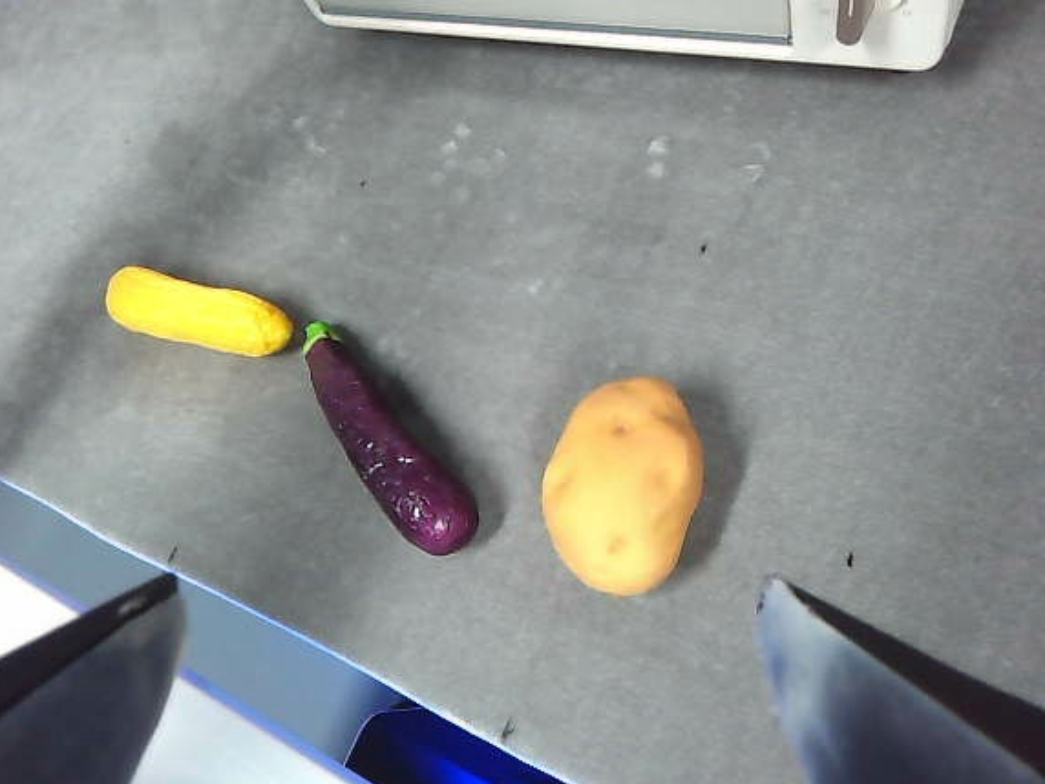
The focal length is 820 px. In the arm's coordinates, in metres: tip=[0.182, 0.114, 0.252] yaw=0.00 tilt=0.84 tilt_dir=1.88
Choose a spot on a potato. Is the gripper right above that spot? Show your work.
Potato: at (625, 474)
Spot straight below the gripper: (660, 724)
Error right in the picture: about 0.002 m
Error up in the picture: about 0.087 m
Picture right, in the arm's axes = (cos(yaw), sin(yaw)) = (cos(0.00), sin(0.00)) = (1.000, 0.000)
Picture up, in the arm's axes = (-sin(yaw), cos(yaw)) = (0.000, 1.000)
Move = error right * picture right + error up * picture up = 0.002 * (1.000, 0.000) + 0.087 * (0.000, 1.000) = (0.002, 0.087) m
New position = tip + move = (0.182, 0.114) + (0.002, 0.087) = (0.184, 0.201) m
Distance to move = sqrt(0.002^2 + 0.087^2) = 0.087 m
Lined up (within 0.02 m)? 0.087 >= 0.02, so no
